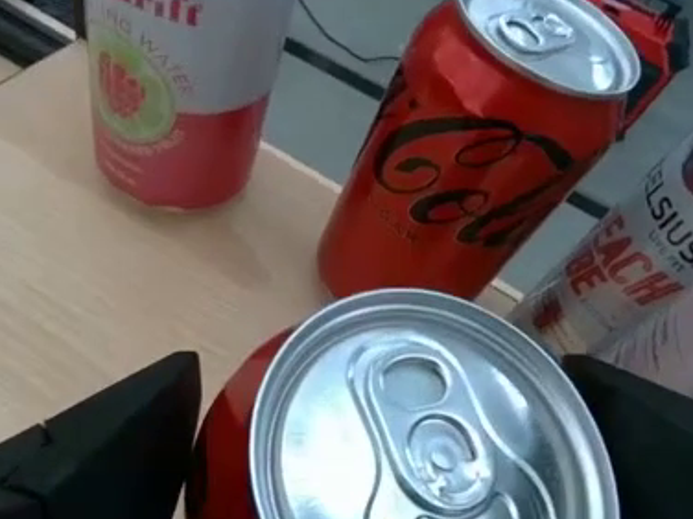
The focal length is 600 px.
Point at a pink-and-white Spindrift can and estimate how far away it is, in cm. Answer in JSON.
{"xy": [179, 56], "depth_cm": 17.6}
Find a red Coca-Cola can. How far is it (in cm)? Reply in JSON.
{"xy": [485, 142], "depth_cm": 15.3}
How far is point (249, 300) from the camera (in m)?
0.23
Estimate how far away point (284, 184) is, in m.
0.27
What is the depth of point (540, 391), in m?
0.09
